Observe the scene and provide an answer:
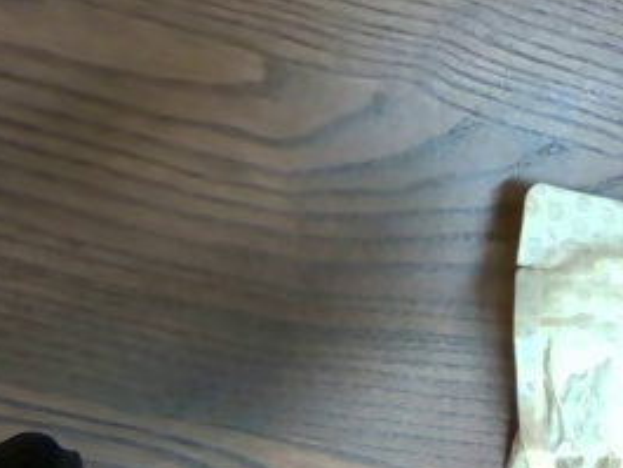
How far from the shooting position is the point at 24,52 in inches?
9.83

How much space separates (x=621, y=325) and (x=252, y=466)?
131 millimetres

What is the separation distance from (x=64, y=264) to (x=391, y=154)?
109 mm

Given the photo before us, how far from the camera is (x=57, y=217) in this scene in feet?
0.840

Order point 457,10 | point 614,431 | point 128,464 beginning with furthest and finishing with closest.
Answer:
point 128,464 > point 457,10 > point 614,431

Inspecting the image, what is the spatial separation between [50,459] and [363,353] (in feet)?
0.552

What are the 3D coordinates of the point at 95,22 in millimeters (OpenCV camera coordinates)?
(-65, -66, 248)

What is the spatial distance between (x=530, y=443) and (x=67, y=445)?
5.92 inches

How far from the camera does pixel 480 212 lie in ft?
0.827

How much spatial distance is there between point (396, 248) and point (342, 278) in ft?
0.067

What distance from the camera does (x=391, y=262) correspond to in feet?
0.837

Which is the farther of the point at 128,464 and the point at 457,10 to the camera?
the point at 128,464

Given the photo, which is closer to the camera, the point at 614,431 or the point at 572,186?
the point at 614,431

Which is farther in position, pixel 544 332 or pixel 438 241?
pixel 438 241

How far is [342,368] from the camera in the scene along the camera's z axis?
0.855ft

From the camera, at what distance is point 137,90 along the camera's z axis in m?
0.250

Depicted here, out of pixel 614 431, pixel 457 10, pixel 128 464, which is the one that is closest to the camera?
pixel 614 431

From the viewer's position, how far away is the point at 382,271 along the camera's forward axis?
0.839ft

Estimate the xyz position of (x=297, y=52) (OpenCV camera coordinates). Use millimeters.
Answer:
(-4, -58, 247)

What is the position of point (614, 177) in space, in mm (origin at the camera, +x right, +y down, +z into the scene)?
(104, -19, 249)

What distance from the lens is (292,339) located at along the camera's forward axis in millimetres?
260

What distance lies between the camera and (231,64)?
24.8 centimetres

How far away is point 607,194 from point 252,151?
0.120 meters
